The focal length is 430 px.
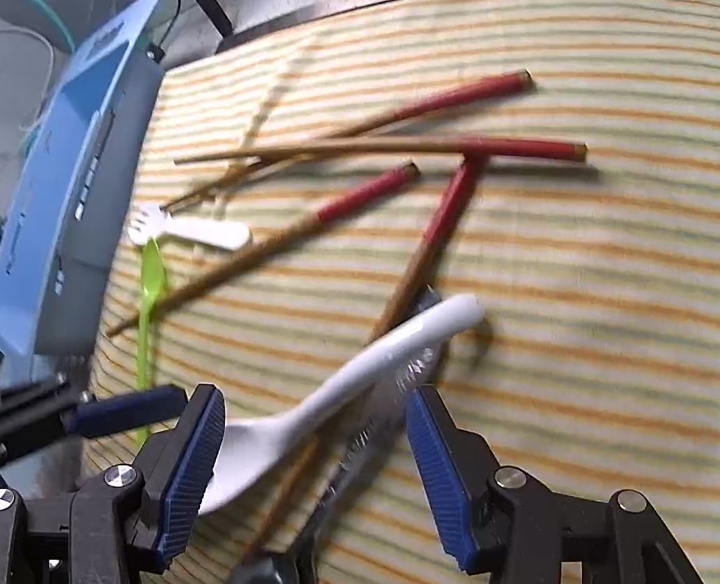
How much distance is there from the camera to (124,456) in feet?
0.689

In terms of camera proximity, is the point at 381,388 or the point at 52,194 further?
the point at 52,194

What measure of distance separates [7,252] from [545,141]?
44.0 cm

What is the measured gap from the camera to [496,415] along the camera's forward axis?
131 millimetres

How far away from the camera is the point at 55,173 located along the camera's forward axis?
343 millimetres

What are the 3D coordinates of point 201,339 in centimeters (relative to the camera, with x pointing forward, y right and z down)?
(20.4, -7.9, 2.4)

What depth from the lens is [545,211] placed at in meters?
0.137

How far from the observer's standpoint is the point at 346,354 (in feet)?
0.537

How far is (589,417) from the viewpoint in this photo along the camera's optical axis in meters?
0.115

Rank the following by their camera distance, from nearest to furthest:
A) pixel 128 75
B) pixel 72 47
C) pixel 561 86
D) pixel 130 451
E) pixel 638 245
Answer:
pixel 638 245 < pixel 561 86 < pixel 130 451 < pixel 128 75 < pixel 72 47

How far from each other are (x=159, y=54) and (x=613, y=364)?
476 millimetres

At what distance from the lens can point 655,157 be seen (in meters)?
0.119

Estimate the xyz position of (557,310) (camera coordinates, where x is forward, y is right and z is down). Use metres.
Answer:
(0.128, 0.064, 0.006)

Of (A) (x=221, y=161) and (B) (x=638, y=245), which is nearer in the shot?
(B) (x=638, y=245)

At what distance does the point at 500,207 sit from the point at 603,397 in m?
0.073

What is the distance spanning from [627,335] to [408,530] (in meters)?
0.097

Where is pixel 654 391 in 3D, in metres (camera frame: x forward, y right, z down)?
(0.107, 0.091, 0.030)

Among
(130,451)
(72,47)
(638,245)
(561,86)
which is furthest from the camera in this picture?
(72,47)

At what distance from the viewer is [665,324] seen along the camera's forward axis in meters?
0.109

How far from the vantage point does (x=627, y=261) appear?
11.9 centimetres

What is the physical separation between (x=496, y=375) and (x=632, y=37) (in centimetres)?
14.8

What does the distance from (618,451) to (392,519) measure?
0.080 meters

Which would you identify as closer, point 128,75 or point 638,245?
point 638,245
